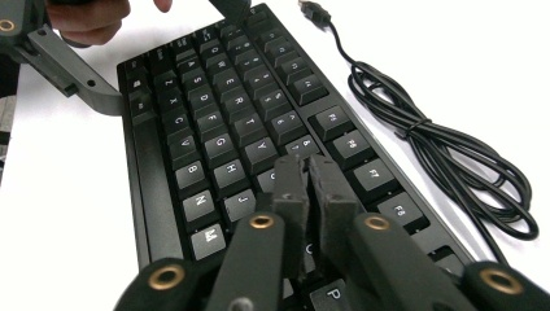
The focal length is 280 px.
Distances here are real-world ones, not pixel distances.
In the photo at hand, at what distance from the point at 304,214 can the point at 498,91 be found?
0.17m

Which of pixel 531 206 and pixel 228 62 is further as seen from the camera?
pixel 228 62

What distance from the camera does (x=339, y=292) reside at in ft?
0.34

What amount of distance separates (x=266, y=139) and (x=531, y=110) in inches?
5.89

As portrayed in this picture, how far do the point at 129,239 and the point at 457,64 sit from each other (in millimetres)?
228

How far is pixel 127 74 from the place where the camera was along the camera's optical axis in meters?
0.21

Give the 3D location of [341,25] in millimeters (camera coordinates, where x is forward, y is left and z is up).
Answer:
(226, -54, 105)

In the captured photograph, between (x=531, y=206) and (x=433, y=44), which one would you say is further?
(x=433, y=44)

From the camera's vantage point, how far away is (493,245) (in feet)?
0.38

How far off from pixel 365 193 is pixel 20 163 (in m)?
0.23

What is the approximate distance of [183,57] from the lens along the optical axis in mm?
204

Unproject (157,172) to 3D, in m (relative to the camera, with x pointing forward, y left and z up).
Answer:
(0.153, 0.063, -0.009)

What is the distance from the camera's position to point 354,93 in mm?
176

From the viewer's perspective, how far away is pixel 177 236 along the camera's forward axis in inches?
5.13

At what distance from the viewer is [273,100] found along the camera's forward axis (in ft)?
0.54

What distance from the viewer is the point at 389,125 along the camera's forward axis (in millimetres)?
166

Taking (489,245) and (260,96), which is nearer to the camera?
(489,245)

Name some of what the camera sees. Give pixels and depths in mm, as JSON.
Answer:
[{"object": "black keyboard", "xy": [214, 130], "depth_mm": 160}]
